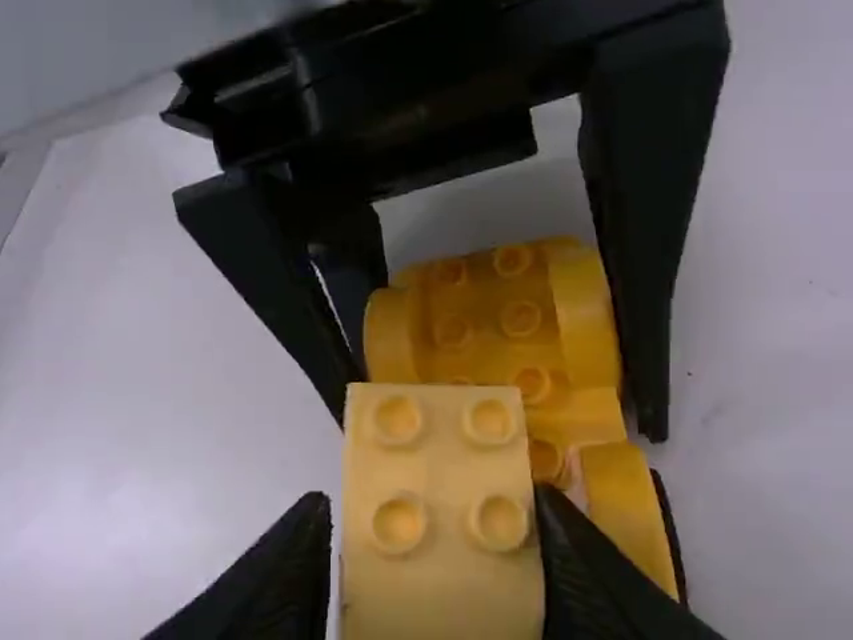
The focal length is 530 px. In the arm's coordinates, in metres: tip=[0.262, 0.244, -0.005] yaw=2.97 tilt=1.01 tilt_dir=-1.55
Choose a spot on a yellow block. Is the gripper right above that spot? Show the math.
Yellow block: pixel (437, 460)
Going straight down, the gripper lands at: (431, 517)
Gap right in the picture: about 0.005 m
Gap up in the picture: about 0.006 m
Picture right, in the arm's axes = (cos(yaw), sin(yaw)) = (cos(2.97), sin(2.97)) = (-0.985, 0.171)
Picture up, in the arm's axes = (-sin(yaw), cos(yaw)) = (-0.171, -0.985)
Move = gap right * picture right + gap up * picture up = 0.005 * (-0.985, 0.171) + 0.006 * (-0.171, -0.985) = (-0.006, -0.005) m
Goal = tip + move = (0.262, 0.244) + (-0.006, -0.005) = (0.256, 0.239) m
Length of the move = sqrt((-0.006)^2 + (-0.005)^2) = 0.008 m
Lined up (within 0.02 m)? 0.008 < 0.02, so yes
